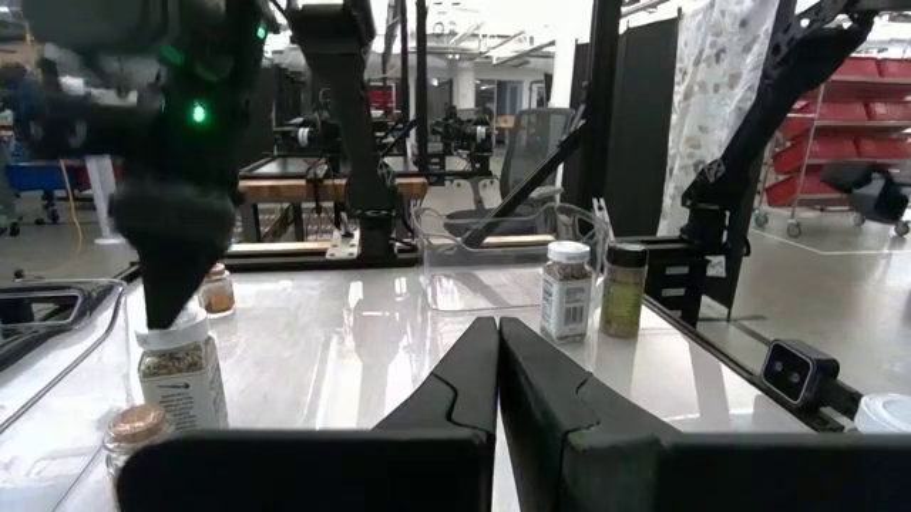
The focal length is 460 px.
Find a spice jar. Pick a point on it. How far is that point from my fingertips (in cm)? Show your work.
Where the fingertips would meet: at (501, 340), depth ≈ 11.0 cm
Spice jar: at (567, 270), depth ≈ 50.5 cm
Ahead = object depth − fingertip depth = 50.5 − 11.0 = 39.5 cm
Right of the fingertips ≈ 10.9 cm
Down from the fingertips ≈ -0.7 cm
Straight-line distance = √(ahead² + right² + down²) = √(39.5² + 10.9² + (-0.7)²) = 41.0 cm
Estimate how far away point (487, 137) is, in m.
2.099
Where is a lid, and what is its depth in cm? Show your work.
Position in the image: (628, 255)
Edges: (608, 254), (646, 254)
Size in the image = 646 − 608 = 38 px
Physical size ≈ 4.3 cm
Depth = focal length × physical size / size in the image = 460 × 4.3 / 38 = 52.1 cm
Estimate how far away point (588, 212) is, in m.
0.793
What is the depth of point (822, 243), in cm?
397.4
